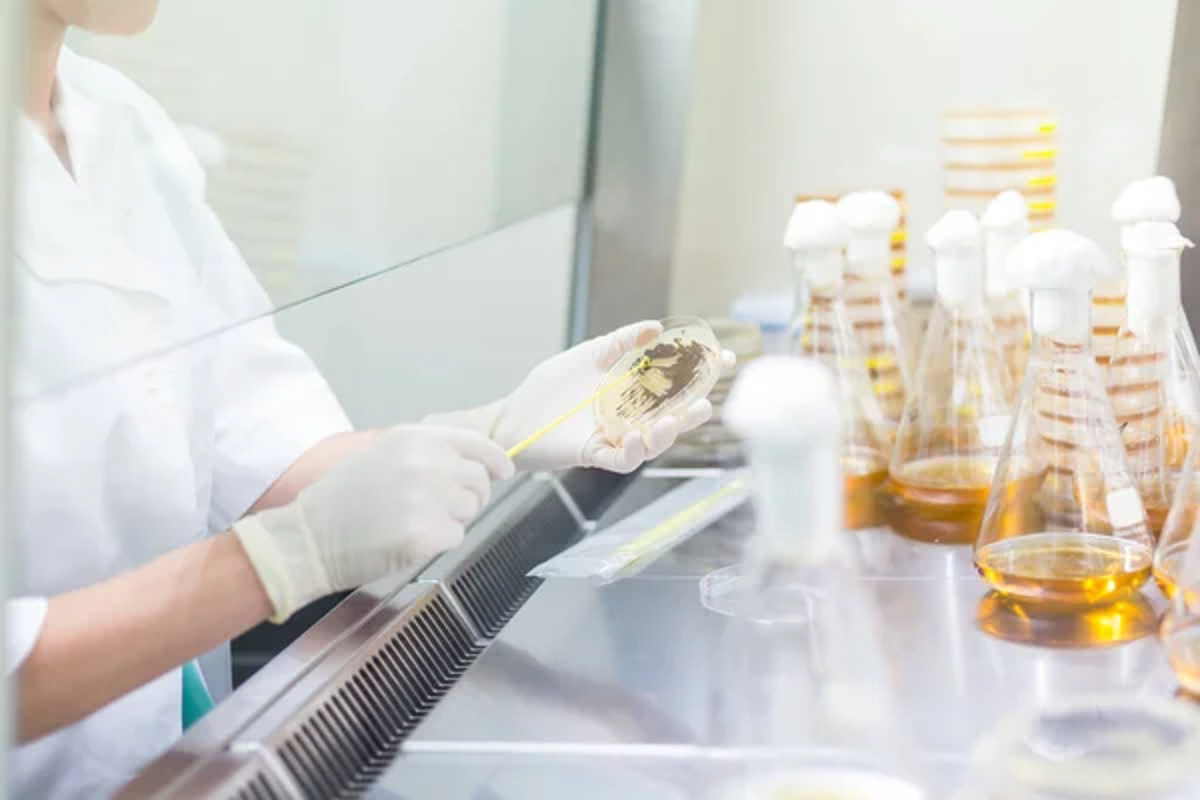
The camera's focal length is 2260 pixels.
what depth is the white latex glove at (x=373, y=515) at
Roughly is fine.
1.25 meters
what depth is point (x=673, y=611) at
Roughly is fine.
1.37 meters
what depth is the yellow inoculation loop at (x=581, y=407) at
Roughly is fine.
1.40 meters
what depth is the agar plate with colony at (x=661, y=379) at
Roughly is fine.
1.40 meters
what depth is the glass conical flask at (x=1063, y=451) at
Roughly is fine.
1.36 meters
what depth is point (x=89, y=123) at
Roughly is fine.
1.17 meters
